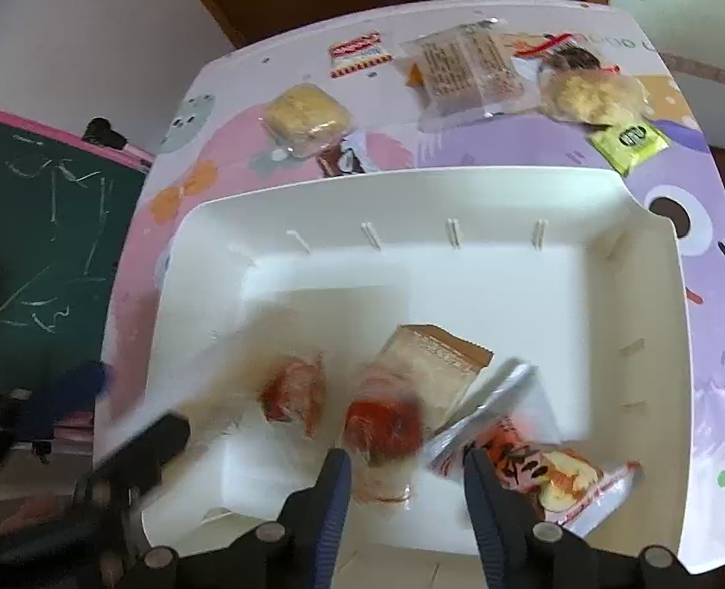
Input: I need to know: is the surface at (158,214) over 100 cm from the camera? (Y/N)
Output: N
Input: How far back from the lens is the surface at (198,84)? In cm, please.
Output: About 52.3 cm
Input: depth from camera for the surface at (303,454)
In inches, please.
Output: About 10.3 in
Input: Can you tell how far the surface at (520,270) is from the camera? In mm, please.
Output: About 255 mm
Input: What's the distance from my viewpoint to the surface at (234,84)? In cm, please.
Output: About 47.5 cm
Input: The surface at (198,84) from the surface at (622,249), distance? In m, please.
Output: About 0.629 m
